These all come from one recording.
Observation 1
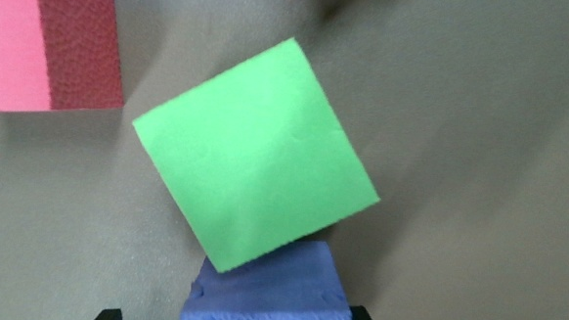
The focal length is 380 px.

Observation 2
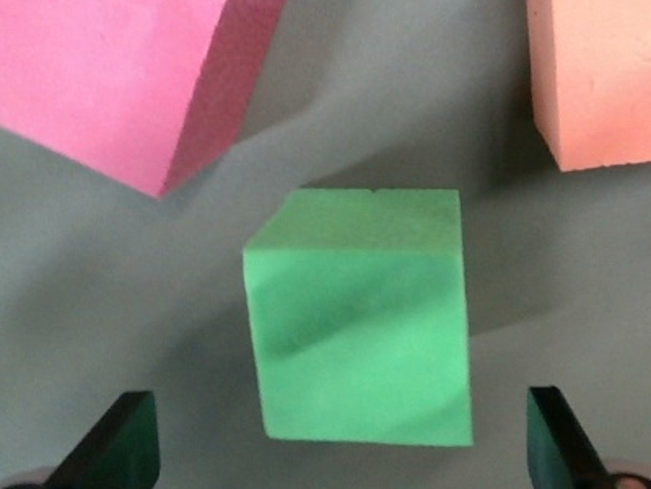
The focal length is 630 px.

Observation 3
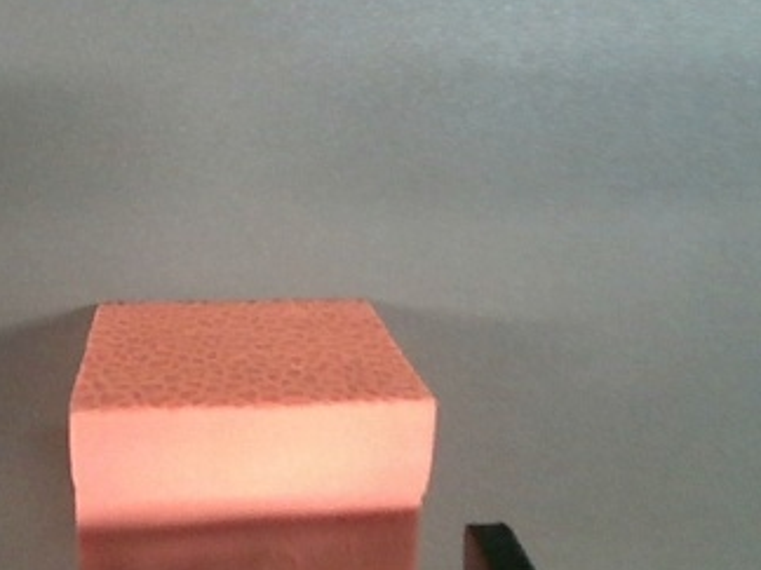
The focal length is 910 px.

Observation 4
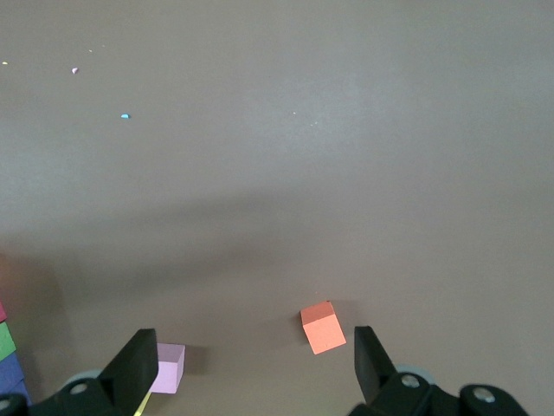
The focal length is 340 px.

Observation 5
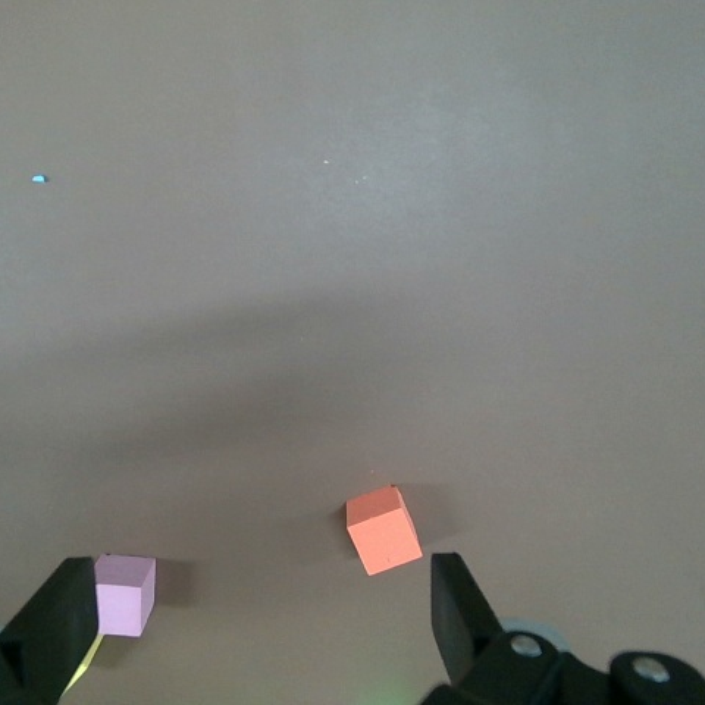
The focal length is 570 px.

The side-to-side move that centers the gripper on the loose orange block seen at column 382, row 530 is 3.7 inches to the right.
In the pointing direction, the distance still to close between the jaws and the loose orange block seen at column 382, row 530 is 15.6 inches.
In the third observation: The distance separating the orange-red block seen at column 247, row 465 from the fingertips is 1.3 inches.
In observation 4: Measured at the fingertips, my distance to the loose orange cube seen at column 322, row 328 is 17.7 inches.
